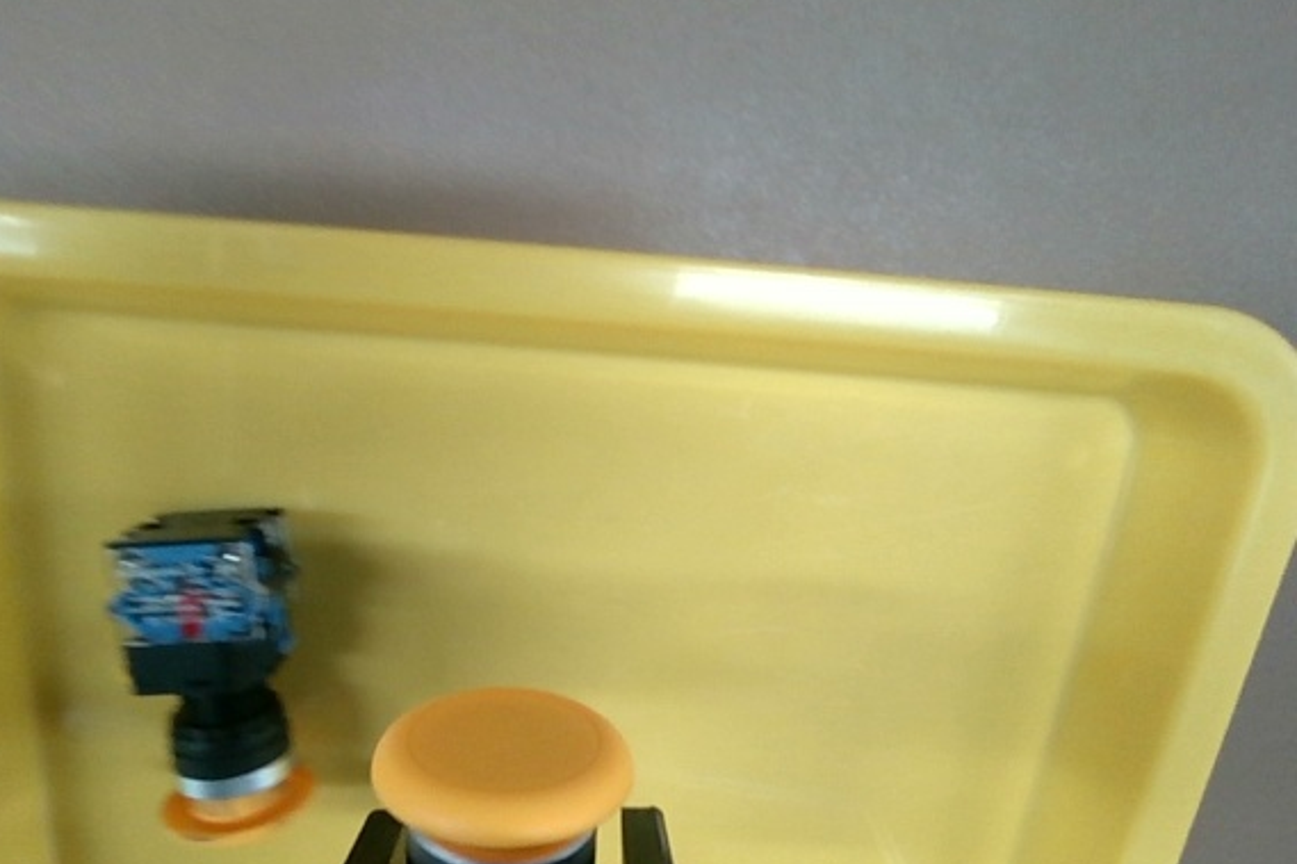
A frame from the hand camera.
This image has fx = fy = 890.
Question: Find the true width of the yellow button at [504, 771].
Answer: 3.9 cm.

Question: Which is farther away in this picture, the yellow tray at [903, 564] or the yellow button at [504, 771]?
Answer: The yellow tray.

